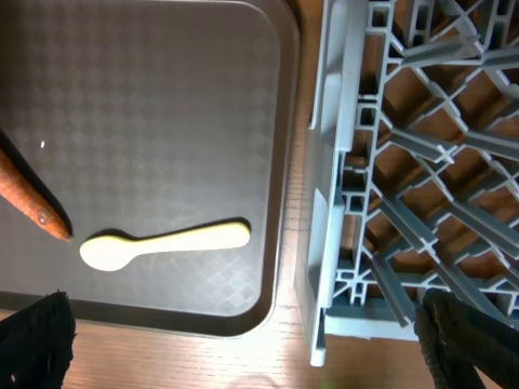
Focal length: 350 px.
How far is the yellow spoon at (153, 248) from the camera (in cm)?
32.7
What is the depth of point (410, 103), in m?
0.262
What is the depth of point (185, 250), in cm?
31.7
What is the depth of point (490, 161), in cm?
25.4
